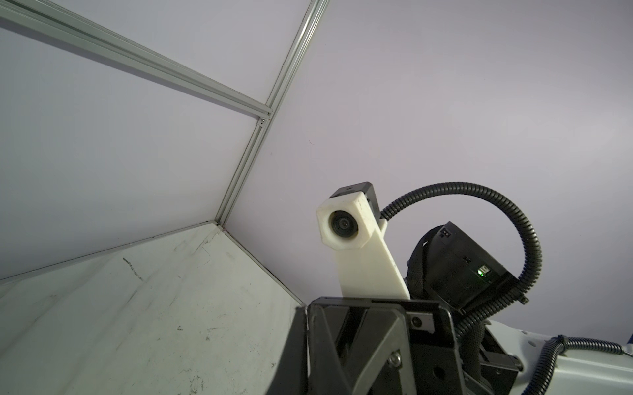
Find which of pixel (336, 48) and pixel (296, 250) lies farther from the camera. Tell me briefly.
Comparing pixel (296, 250) and pixel (336, 48), the more distant object is pixel (296, 250).
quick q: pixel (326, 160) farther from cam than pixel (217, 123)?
yes
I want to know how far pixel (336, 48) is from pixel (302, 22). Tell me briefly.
The real-world distance between pixel (336, 48) and pixel (302, 22) is approximately 11.0 cm.
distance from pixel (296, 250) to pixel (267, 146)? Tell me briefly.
The distance separating pixel (296, 250) and pixel (267, 146) is roughly 33.0 cm.
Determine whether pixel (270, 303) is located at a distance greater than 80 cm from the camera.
no
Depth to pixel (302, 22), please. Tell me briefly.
The range from the camera to pixel (302, 22) is 60.5 cm.
